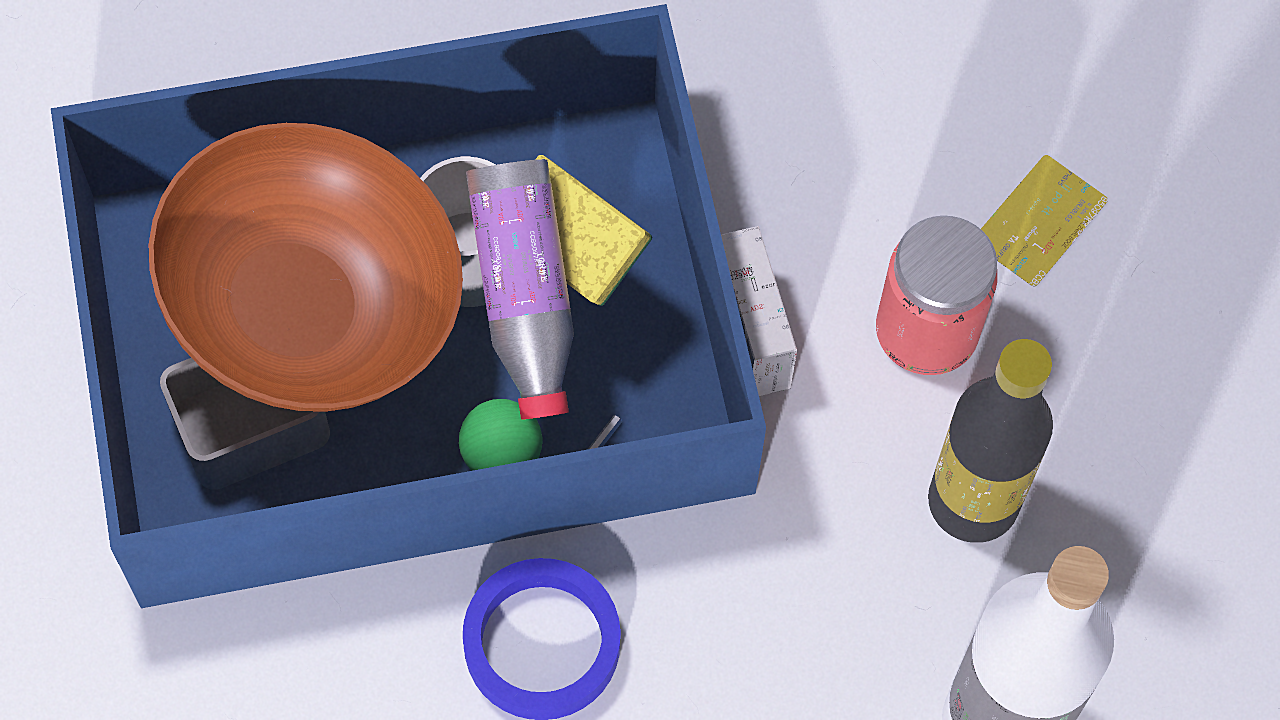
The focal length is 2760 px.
(1) What depth would a depth sensor at the camera report for the bottle at (994, 447)? Report lengths in cm. A rough figure will do. Answer in a sentence.
Solution: That's 164 cm.
(2) Could you estimate how far the box at (760, 310) is from the camera? Report lengths in cm. A rough figure will do. Answer in a sentence.
Solution: I'd say 177 cm.
(3) Camera-to-card at (1042, 219) range? Report lengths in cm. A rough figure will do. Answer in a sentence.
Solution: The card at (1042, 219) sits about 187 cm away.
(4) From the box at (760, 310), how far is the bottle at (994, 447)? Report lengths in cm. A rough figure will do. Tell me briefly.
Solution: Around 20 cm.
(5) Measure the straight-line distance from the card at (1042, 219) to point (935, 273). Report lengths in cm. A rough figure will do. Tell me briefly.
Solution: Looks like 17 cm.
(6) distance camera point (752, 63)
Report lengths in cm. A rough figure will do. Answer in a sentence.
Solution: It's 191 cm away.
